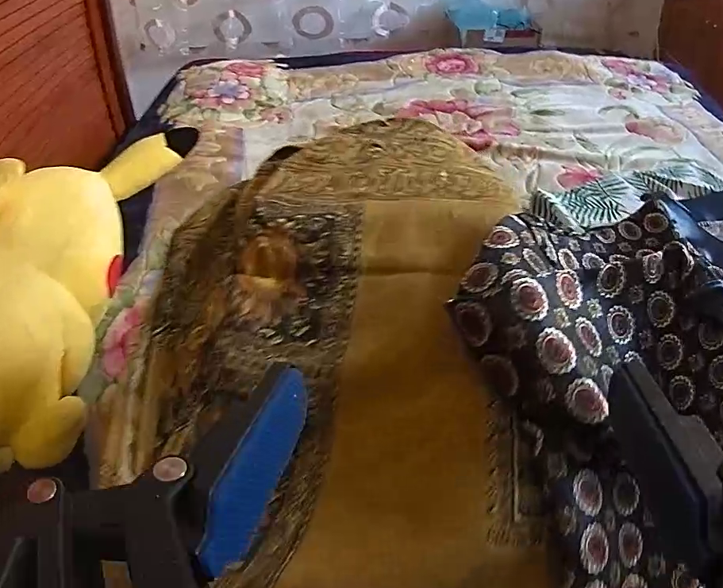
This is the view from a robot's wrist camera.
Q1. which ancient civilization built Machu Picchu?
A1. The Inca built Machu Picchu.

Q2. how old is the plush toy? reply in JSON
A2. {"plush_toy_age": null, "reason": "can't tell age from a photo"}

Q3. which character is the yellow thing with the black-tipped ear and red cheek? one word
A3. Pikachu

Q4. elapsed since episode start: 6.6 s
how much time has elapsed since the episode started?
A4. 6.6 s

Q5. I'd like the distance from the camera to pixel (392, 429).
A5. about 16.2 centimeters

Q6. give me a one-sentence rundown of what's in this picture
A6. A gripper's jaws reach over a bed with a floral cover, where a mustard-gold patterned cloth and a dark medallion-print cloth are lying, with a yellow plush toy on the left.

Q7. How far is the folded mustard-gold patterned cloth at pixel (388, 349) from where the picture was taken?
A7. about 18.4 centimeters

Q8. Estimate depth: the floral quilt at pixel (509, 110).
A8. about 98.0 centimeters

Q9. What depth does the camera see pixel (431, 547) at?
A9. about 13.0 centimeters

